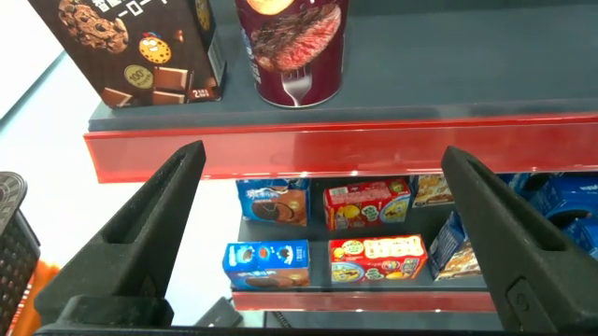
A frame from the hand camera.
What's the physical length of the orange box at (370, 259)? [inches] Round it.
Roughly 6in at its longest.

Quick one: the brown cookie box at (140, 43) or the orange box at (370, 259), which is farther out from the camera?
The orange box is deeper.

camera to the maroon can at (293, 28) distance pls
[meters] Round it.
Its depth is about 0.17m.

